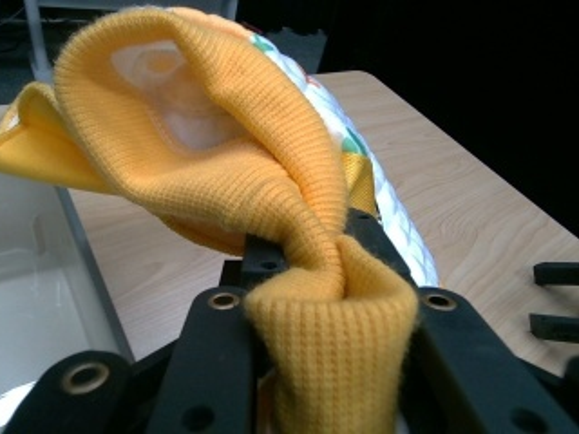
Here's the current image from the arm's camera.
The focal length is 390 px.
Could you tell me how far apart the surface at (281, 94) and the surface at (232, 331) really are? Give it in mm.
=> 58 mm.
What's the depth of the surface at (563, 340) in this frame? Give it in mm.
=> 343 mm.
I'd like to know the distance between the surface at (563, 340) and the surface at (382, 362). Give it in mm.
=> 365 mm.
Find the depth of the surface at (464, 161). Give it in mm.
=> 541 mm.
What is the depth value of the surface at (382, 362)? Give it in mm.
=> 62 mm.
